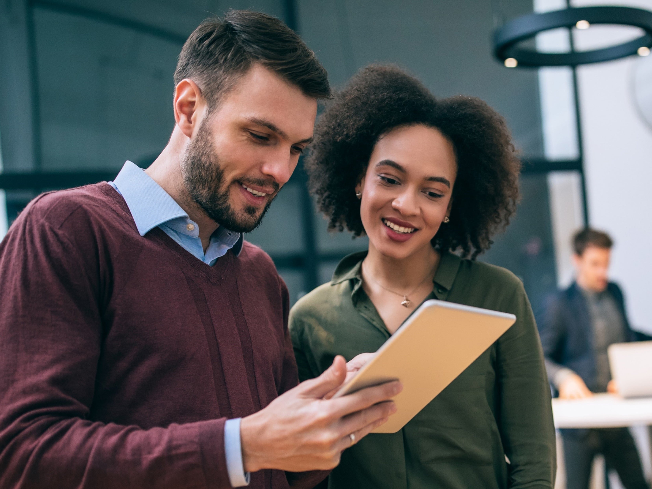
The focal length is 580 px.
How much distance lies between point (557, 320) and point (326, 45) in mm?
2829

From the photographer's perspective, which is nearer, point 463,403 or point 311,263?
point 463,403

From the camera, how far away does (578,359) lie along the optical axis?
3761 millimetres

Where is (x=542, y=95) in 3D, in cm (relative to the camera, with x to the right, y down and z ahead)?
(196, -135, 524)

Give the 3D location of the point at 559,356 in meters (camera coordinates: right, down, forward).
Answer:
(1.53, 0.73, 3.80)

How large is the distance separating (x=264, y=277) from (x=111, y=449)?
0.65m

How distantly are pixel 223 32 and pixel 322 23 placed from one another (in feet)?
12.8

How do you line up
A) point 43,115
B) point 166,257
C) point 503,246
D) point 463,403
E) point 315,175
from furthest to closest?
point 503,246, point 43,115, point 315,175, point 463,403, point 166,257

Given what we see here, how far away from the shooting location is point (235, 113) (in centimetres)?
114

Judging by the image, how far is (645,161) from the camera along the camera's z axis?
5.18m

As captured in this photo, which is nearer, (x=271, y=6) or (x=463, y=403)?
(x=463, y=403)

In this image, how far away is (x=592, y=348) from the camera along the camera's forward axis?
374 cm

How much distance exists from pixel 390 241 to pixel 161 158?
2.04 feet

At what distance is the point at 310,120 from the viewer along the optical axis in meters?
1.24

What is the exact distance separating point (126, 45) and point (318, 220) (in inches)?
78.5

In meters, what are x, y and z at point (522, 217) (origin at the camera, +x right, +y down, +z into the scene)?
(1.76, -0.25, 5.20)

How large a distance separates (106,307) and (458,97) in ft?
3.84

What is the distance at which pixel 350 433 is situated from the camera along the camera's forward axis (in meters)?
0.89

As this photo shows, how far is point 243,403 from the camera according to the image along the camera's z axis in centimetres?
111

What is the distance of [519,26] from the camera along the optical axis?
3.01m

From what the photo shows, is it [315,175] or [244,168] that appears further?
[315,175]

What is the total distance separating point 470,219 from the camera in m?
1.79

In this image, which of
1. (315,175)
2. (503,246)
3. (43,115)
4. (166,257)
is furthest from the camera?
(503,246)
